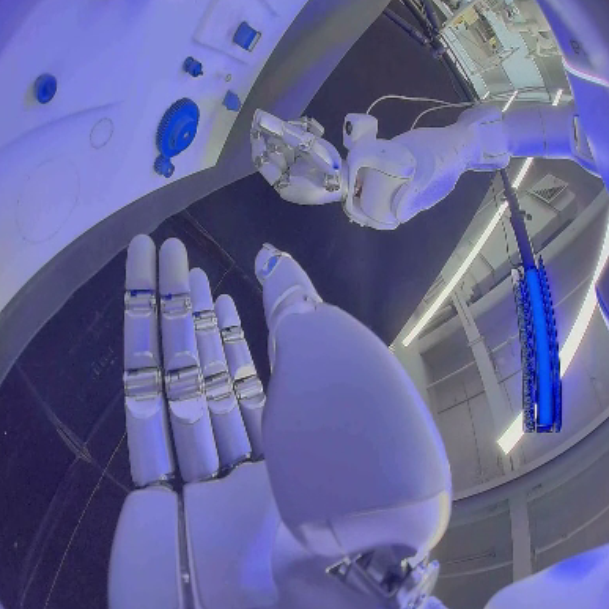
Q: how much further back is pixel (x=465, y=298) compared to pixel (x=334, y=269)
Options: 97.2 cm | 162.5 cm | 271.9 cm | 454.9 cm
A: 162.5 cm
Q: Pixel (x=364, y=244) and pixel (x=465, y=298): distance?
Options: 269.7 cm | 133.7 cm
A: 269.7 cm
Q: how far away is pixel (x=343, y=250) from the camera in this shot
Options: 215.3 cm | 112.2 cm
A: 112.2 cm
